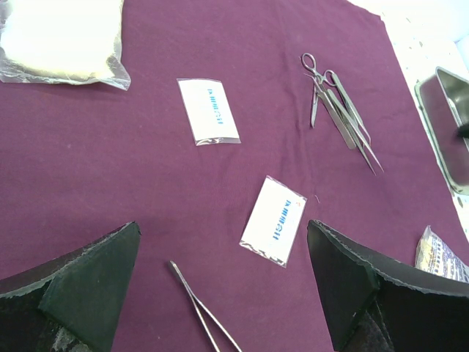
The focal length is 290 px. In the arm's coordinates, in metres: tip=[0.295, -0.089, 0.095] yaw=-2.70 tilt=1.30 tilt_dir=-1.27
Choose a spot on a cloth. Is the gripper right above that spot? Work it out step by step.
Cloth: at (97, 157)
Going straight down, the gripper lands at: (177, 250)
Error right in the picture ≈ -0.068 m
Error up in the picture ≈ 0.062 m
Picture right, in the arm's axes = (cos(yaw), sin(yaw)) = (cos(-2.70), sin(-2.70)) = (-0.904, -0.427)
Picture up, in the arm's axes = (-sin(yaw), cos(yaw)) = (0.427, -0.904)
Move = error right × picture right + error up × picture up = -0.068 × (-0.904, -0.427) + 0.062 × (0.427, -0.904) = (0.088, -0.027) m
New position = tip + move = (0.295, -0.089) + (0.088, -0.027) = (0.383, -0.116) m
Length of the move = √(0.088² + (-0.027)²) = 0.092 m
Lined up (within 0.02 m)? 0.092 ≥ 0.02, so no
